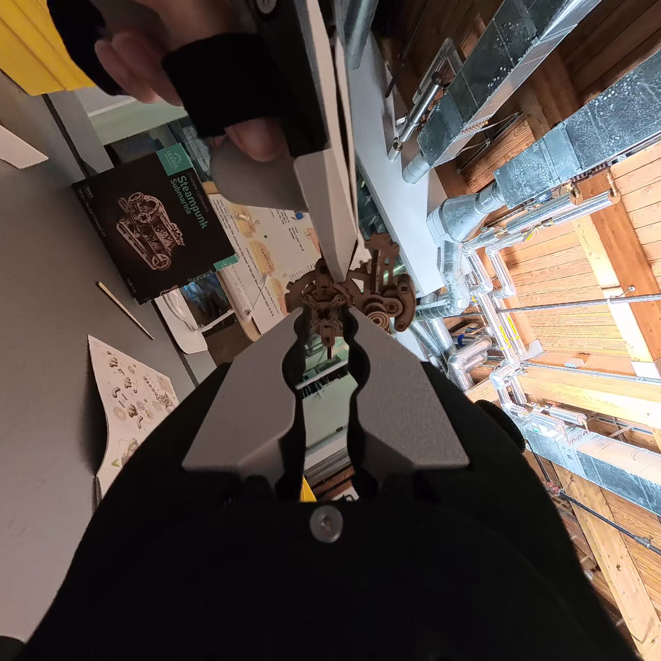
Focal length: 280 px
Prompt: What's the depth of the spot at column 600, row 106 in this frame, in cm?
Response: 141.0 centimetres

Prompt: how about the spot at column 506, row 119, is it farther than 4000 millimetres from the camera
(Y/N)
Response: N

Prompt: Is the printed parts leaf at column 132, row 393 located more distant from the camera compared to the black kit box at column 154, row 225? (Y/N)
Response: N

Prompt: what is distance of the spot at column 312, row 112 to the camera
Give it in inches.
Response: 3.5 inches

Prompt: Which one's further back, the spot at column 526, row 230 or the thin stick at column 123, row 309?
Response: the spot at column 526, row 230

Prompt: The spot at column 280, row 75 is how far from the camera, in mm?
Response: 83 millimetres

